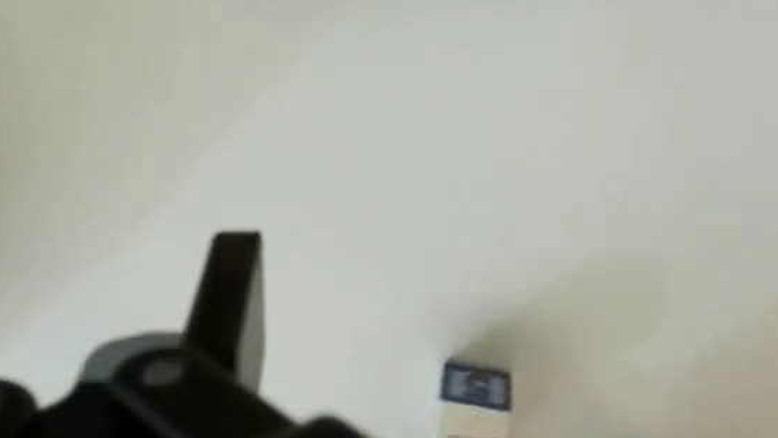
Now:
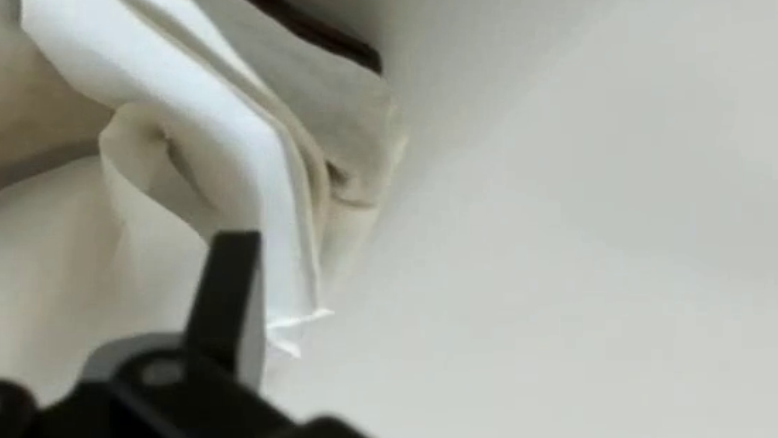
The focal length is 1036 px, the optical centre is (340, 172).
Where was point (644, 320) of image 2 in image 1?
out of view
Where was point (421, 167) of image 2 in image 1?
out of view
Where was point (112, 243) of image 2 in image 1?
out of view
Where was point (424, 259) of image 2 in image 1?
out of view
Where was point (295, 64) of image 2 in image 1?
out of view
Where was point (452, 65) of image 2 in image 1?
out of view
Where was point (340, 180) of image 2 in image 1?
out of view
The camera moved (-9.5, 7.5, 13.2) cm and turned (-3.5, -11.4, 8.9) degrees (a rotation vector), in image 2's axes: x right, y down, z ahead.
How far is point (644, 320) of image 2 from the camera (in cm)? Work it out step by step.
Same point in image 1: out of view, so can't triangulate
Estimated depth ≈ 36.7 cm
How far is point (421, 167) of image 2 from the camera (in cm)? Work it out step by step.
Same point in image 1: out of view, so can't triangulate
Estimated depth ≈ 36.6 cm
